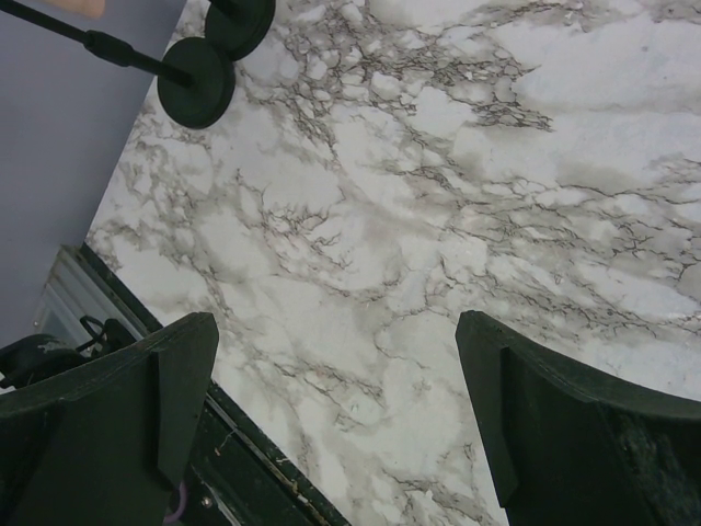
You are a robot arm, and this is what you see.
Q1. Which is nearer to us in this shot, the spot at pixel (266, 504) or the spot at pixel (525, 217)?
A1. the spot at pixel (525, 217)

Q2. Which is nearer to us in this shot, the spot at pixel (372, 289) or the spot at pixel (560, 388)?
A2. the spot at pixel (560, 388)

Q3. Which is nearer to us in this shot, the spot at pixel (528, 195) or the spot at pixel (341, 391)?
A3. the spot at pixel (528, 195)

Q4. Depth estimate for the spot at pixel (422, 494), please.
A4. 35.3 centimetres

